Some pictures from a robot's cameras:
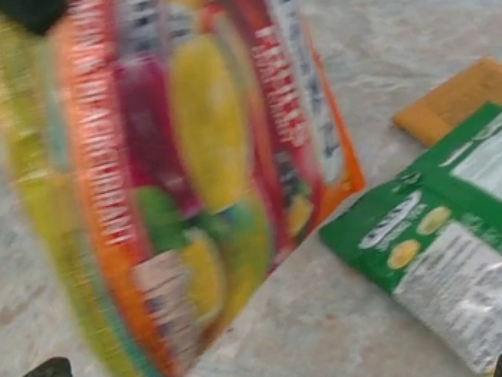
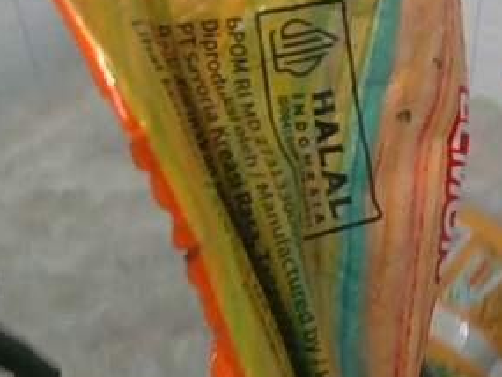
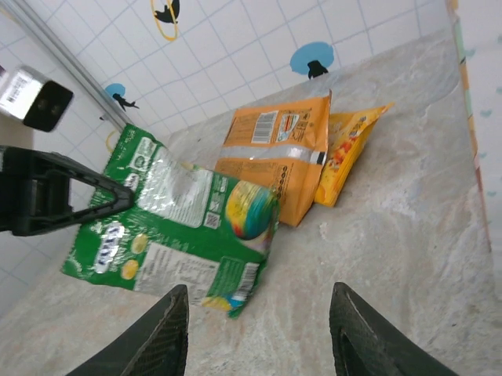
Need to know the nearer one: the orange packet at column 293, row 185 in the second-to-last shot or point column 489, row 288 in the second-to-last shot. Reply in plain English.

It looks like the orange packet at column 293, row 185 in the second-to-last shot is nearer.

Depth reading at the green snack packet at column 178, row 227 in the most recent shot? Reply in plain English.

Around 10.0 in.

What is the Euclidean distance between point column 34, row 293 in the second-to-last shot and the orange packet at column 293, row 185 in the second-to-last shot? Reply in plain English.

About 20.6 in apart.

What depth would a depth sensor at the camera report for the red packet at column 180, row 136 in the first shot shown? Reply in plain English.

It's 6.1 in away.

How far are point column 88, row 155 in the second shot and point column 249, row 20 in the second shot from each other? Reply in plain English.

Close to 25.2 in.

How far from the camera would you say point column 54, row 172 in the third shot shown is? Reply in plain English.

Approximately 9.5 in.

